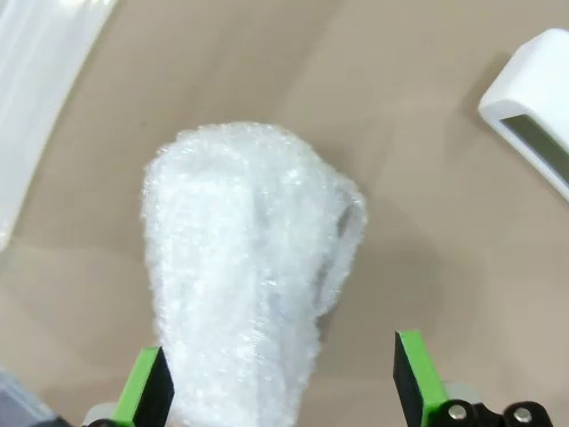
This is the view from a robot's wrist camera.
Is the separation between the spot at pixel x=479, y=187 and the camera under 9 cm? Nope.
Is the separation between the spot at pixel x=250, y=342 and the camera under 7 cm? Nope.
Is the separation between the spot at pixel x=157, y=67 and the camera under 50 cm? Yep.
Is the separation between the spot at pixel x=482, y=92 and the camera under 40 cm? Yep.
